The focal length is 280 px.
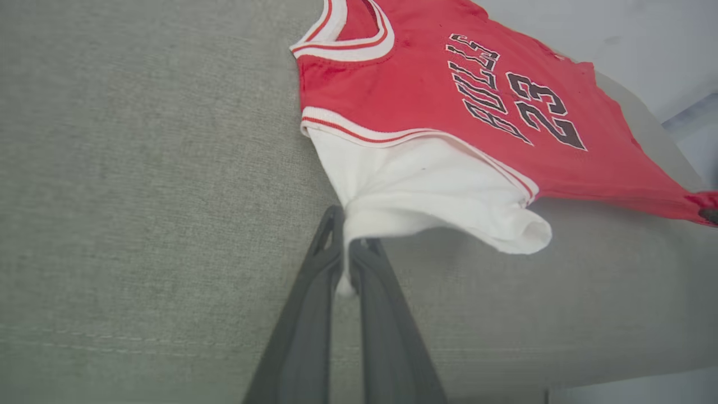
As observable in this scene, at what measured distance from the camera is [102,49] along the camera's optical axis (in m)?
0.168

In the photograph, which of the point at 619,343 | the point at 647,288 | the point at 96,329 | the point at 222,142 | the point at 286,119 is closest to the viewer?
the point at 96,329

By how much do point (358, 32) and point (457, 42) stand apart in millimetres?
133

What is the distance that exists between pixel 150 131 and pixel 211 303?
0.106m

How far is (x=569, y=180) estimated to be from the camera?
0.744 ft

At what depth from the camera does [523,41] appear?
1.257 ft

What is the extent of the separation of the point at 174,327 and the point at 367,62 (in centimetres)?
22.5

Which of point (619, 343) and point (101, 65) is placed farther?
point (619, 343)

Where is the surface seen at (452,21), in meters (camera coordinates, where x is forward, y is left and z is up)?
(0.333, -0.114, 0.211)

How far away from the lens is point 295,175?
176mm

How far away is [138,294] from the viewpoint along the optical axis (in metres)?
0.129

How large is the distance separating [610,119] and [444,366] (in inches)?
15.54

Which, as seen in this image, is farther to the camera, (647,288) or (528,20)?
(528,20)

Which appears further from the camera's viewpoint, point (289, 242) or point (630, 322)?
point (630, 322)

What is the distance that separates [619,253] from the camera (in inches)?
9.97

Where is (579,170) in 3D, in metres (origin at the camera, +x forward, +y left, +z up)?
(0.245, -0.201, 0.020)

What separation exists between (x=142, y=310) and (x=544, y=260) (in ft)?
0.889

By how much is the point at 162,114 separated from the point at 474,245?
0.225 m

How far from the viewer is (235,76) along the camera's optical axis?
190 mm

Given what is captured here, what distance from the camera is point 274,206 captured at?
16.5 cm

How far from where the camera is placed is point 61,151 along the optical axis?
138 millimetres

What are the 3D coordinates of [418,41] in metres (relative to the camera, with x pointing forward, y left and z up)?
(0.282, -0.061, 0.156)

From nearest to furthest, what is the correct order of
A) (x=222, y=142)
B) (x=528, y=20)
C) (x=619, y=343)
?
(x=222, y=142) → (x=619, y=343) → (x=528, y=20)
